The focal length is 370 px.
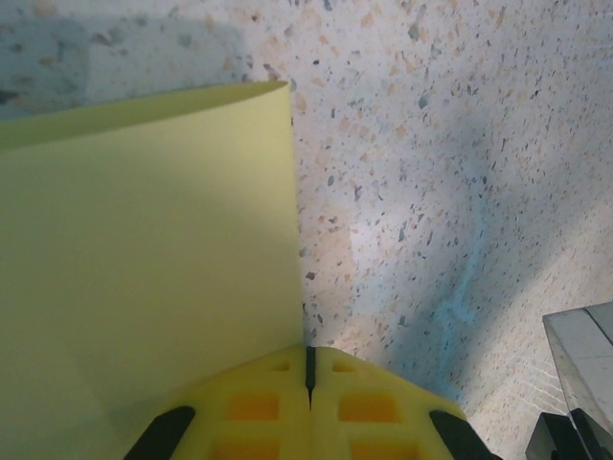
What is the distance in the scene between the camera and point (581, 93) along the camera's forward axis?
0.573ft

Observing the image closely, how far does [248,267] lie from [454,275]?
9.4 centimetres

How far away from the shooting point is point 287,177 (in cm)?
7.3

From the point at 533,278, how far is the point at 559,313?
0.408 feet

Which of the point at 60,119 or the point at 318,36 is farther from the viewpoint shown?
the point at 318,36

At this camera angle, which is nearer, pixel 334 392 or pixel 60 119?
pixel 60 119

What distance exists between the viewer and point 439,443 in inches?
2.14

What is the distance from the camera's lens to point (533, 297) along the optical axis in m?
0.214

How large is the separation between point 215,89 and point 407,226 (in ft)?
0.229

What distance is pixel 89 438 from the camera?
0.208ft

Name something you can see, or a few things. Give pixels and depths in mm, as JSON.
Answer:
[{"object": "sheet", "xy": [144, 267], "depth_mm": 58}]

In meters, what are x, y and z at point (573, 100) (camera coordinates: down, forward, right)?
(-0.060, 0.170, 0.123)

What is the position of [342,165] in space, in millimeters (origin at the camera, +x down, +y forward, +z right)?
(-15, 86, 8)

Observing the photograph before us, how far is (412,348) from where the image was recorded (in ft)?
0.435

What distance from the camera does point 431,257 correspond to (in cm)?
12.4

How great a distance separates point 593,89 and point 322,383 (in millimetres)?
206

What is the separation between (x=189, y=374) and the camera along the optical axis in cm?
7.2

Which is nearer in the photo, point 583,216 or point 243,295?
point 243,295
